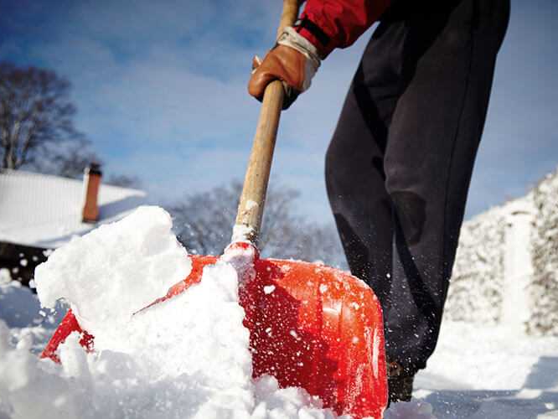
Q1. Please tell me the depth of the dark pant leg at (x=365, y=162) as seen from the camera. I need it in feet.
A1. 5.8

